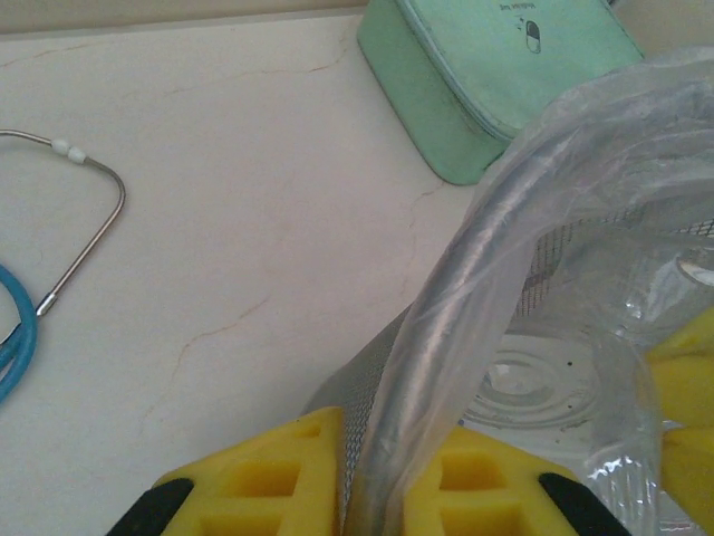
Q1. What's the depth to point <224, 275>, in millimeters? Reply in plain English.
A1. The z-distance from the camera to point <224, 275> is 347 mm.

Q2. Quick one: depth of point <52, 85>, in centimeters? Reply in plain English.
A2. In camera coordinates, point <52, 85> has a depth of 35.8 cm.

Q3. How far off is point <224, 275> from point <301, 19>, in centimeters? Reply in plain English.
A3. In the real scene, point <301, 19> and point <224, 275> are separated by 29.8 cm, point to point.

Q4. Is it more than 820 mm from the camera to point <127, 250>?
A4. No.

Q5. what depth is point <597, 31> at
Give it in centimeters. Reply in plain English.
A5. The estimated depth of point <597, 31> from the camera is 46.3 cm.

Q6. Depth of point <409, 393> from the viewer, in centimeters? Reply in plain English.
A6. Point <409, 393> has a depth from the camera of 6.9 cm.

